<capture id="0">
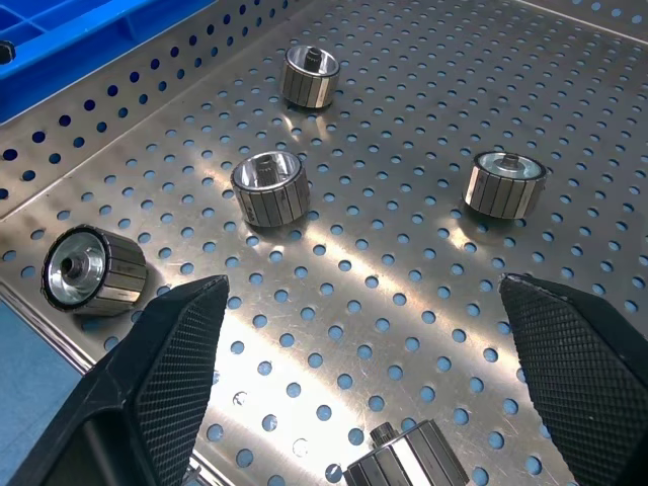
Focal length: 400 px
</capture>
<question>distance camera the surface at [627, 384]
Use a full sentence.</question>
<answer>The camera sees the surface at [627, 384] at a depth of 61mm.</answer>
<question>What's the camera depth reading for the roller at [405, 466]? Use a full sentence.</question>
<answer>From the viewpoint of this photo, the roller at [405, 466] is 127mm away.</answer>
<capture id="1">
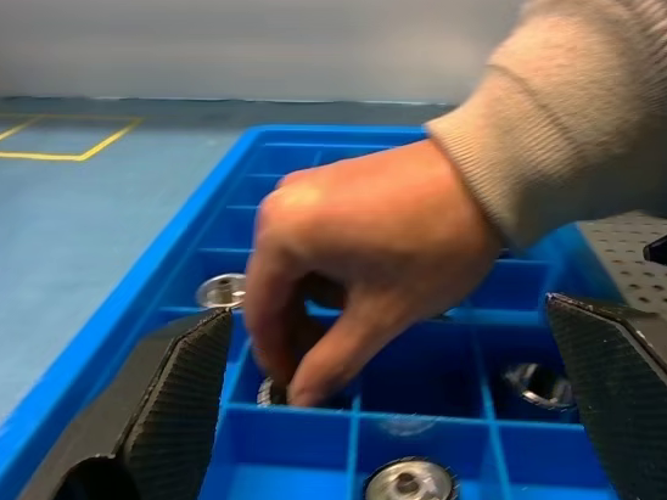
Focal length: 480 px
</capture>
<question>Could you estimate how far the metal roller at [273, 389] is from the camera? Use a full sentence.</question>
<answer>From the viewpoint of this photo, the metal roller at [273, 389] is 205mm away.</answer>
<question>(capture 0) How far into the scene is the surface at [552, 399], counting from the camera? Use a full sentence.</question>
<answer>The estimated depth of the surface at [552, 399] from the camera is 80mm.</answer>
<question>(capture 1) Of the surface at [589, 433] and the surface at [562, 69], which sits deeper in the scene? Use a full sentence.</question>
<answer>Between the surface at [562, 69] and the surface at [589, 433], the one that lies farther from the camera is the surface at [562, 69].</answer>
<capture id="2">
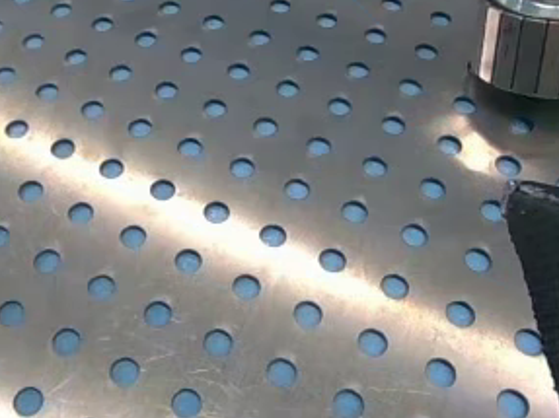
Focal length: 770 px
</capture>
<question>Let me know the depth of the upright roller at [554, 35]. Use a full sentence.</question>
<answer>The picture puts the upright roller at [554, 35] at a depth of 221mm.</answer>
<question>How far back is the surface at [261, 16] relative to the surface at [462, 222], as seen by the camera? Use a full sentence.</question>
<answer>Depth-wise, the surface at [261, 16] exceeds the surface at [462, 222] by 41mm.</answer>
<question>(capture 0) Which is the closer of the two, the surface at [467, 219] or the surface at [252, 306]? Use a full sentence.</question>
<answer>Comparing the surface at [467, 219] and the surface at [252, 306], the smaller distance from the camera belongs to the surface at [252, 306].</answer>
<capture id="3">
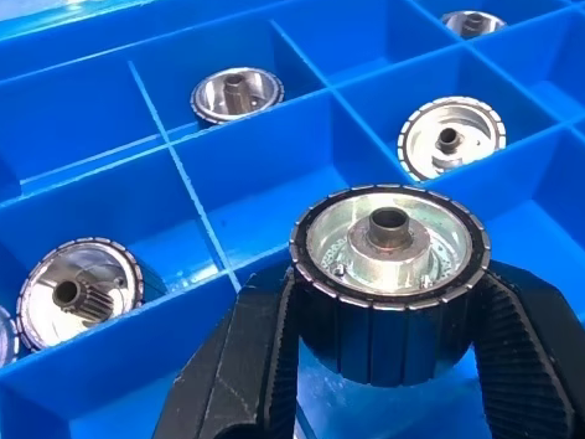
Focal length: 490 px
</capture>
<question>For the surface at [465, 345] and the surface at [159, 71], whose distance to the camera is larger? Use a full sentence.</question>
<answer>Between the surface at [465, 345] and the surface at [159, 71], the greater distance from the camera belongs to the surface at [159, 71].</answer>
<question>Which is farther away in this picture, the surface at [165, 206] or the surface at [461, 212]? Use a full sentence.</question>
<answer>Comparing the surface at [461, 212] and the surface at [165, 206], the more distant object is the surface at [165, 206].</answer>
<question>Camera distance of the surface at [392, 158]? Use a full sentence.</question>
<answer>The distance between the lens and the surface at [392, 158] is 147mm.</answer>
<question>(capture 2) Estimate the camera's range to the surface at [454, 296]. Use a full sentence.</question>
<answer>The picture puts the surface at [454, 296] at a depth of 209mm.</answer>
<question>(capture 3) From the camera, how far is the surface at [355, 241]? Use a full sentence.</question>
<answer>The surface at [355, 241] has a depth from the camera of 91mm.</answer>
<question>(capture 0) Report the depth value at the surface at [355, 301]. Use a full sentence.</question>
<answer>Along the camera's viewing axis, the surface at [355, 301] is 208mm out.</answer>
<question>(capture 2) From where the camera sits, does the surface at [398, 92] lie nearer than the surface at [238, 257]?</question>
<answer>no</answer>
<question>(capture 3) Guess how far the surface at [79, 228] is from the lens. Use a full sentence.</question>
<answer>The range from the camera to the surface at [79, 228] is 155mm.</answer>
